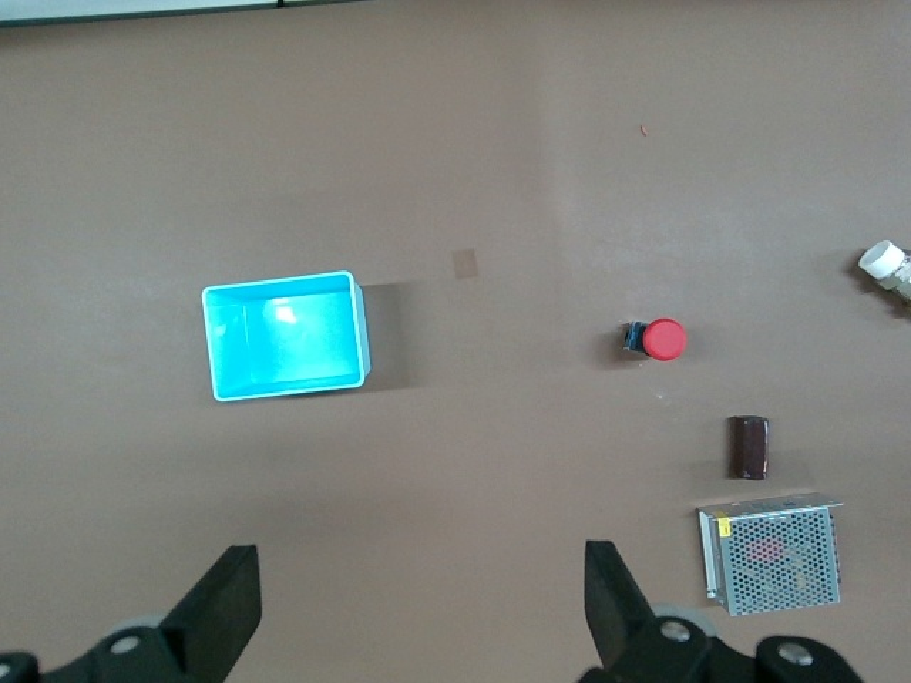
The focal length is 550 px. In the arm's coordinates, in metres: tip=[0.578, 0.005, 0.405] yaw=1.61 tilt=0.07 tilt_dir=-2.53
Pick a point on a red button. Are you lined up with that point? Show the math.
Red button: pixel (665, 335)
Going straight down, the gripper lands at: (466, 395)
Offset right in the image ≈ 0.185 m
Offset up in the image ≈ 0.061 m
Image right, in the arm's axes = (cos(yaw), sin(yaw)) = (cos(1.61), sin(1.61)) = (-0.039, 0.999)
Image up, in the arm's axes = (-sin(yaw), cos(yaw)) = (-0.999, -0.039)
Move = offset right · image right + offset up · image up = 0.185 · (-0.039, 0.999) + 0.061 · (-0.999, -0.039) = (-0.068, 0.182) m
Goal = tip + move = (0.578, 0.005) + (-0.068, 0.182) = (0.510, 0.187) m
Length of the move = √((-0.068)² + 0.182²) = 0.194 m
Lined up (within 0.02 m)? 0.194 ≥ 0.02, so no
